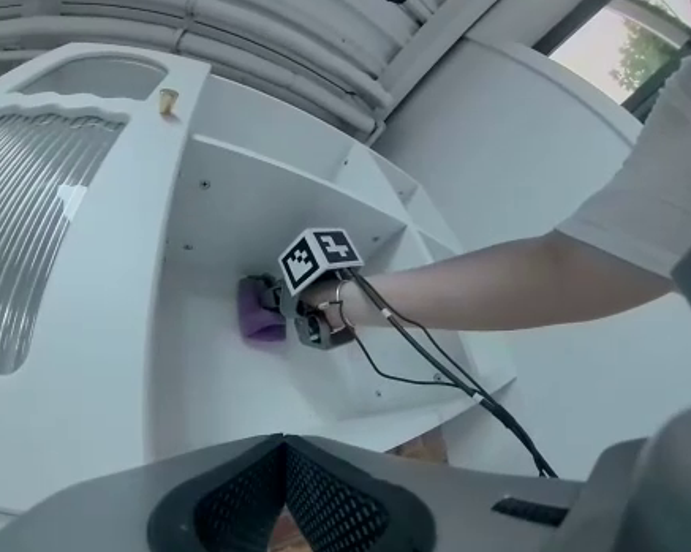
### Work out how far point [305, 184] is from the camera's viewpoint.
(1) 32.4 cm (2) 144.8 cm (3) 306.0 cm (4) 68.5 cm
1

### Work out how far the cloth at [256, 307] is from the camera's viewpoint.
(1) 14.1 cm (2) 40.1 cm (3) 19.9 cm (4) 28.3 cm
2

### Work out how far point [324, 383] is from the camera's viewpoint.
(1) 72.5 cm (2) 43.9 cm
2

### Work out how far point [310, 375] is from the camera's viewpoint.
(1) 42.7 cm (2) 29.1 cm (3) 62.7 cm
1

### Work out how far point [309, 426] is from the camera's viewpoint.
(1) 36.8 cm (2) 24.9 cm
1

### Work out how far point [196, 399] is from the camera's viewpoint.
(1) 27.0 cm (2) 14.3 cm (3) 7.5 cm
1

